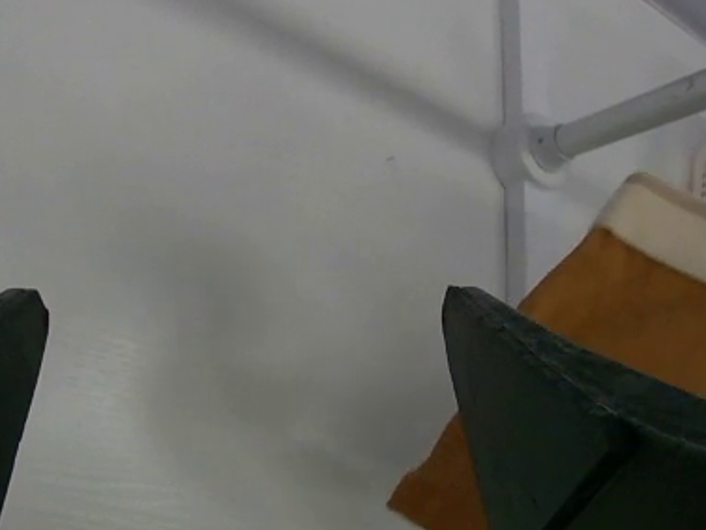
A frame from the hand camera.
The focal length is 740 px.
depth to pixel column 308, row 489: 41.6 cm
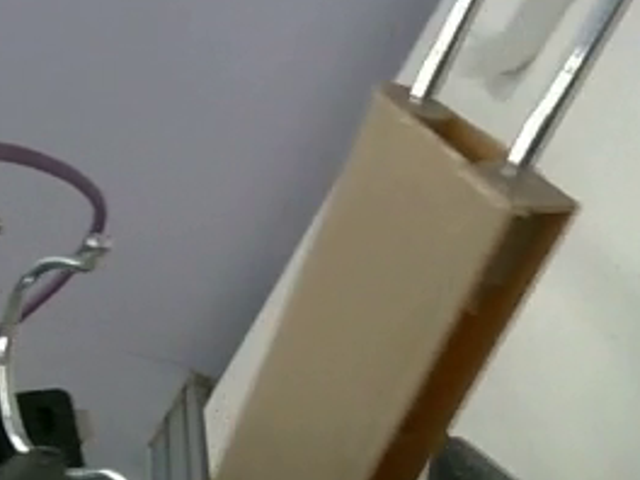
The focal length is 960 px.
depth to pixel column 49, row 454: 13.6 cm
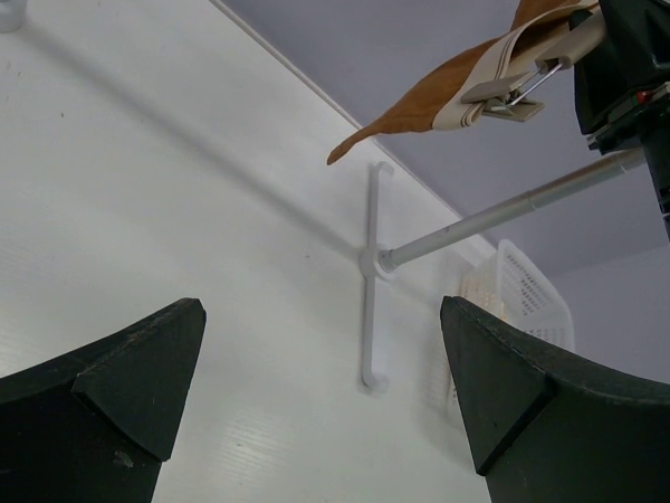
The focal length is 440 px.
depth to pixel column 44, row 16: 44.5 cm
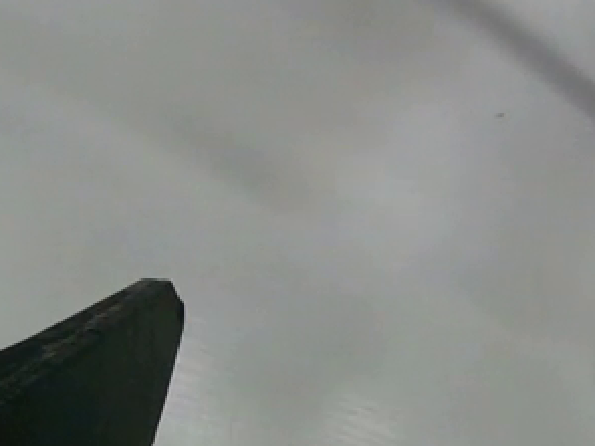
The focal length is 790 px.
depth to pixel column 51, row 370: 10.7 cm
